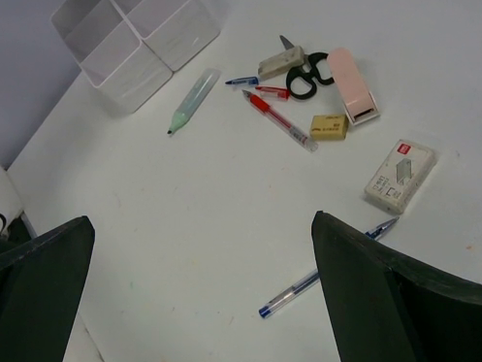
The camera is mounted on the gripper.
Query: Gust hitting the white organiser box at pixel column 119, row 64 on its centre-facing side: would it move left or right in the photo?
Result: Left
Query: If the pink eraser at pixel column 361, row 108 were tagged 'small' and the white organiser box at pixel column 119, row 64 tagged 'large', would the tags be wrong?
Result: No
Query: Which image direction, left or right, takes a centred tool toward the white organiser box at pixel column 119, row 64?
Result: Left
